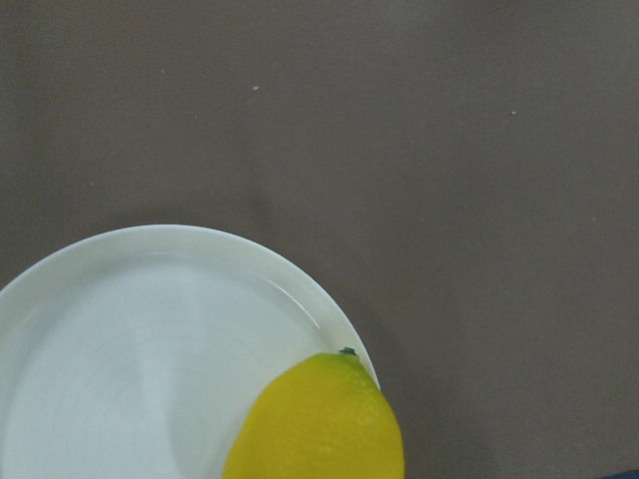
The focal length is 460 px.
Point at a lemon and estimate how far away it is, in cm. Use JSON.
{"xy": [326, 438], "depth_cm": 15.6}
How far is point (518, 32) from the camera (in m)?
0.238
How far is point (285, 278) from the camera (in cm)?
21.0
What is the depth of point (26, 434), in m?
0.197
